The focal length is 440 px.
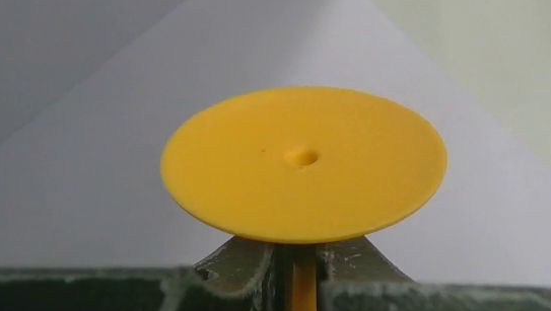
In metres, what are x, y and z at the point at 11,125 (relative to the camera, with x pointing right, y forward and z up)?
(-0.424, 0.762, 0.050)

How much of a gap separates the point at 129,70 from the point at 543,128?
0.762 m

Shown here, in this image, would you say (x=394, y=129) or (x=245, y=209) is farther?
(x=394, y=129)

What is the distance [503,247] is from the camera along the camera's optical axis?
0.633 meters

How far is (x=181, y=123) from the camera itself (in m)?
0.747

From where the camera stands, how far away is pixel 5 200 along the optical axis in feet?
2.472

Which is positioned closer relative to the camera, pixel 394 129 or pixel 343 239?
pixel 343 239

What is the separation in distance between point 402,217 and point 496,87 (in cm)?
82.5

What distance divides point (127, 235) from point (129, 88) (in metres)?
0.246

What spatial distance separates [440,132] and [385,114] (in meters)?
0.609

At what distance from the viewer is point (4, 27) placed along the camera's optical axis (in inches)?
24.27

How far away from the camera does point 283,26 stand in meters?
0.767

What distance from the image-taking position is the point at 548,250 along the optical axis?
62.3 cm

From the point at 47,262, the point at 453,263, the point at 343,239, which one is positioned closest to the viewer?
the point at 343,239

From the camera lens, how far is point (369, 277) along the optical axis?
0.249ft

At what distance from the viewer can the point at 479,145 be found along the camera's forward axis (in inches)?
26.63

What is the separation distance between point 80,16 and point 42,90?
0.480 feet

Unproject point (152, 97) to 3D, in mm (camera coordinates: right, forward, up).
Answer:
(-203, 764, 98)

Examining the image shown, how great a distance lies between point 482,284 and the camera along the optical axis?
625 millimetres

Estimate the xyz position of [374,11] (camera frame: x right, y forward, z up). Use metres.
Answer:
(0.177, 0.755, 0.256)

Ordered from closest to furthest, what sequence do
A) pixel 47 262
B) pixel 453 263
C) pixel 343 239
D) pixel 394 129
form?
pixel 343 239 → pixel 394 129 → pixel 453 263 → pixel 47 262

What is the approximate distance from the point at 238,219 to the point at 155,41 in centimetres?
75.0

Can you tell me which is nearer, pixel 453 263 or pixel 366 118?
pixel 366 118
